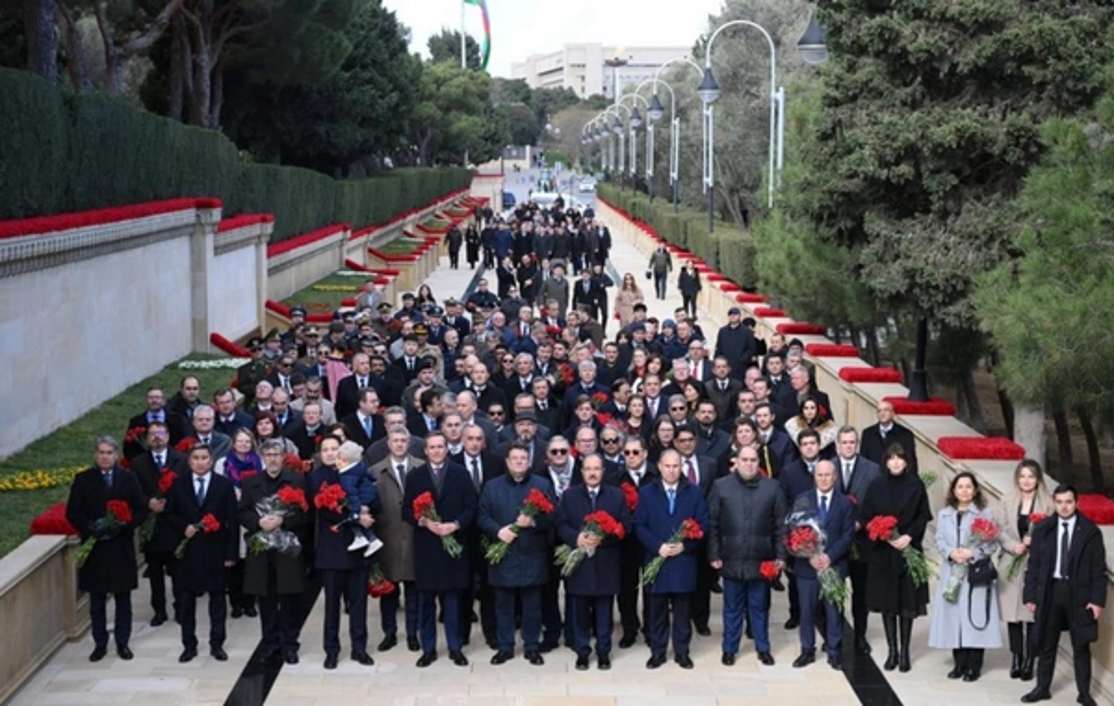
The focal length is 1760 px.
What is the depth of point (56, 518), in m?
12.398
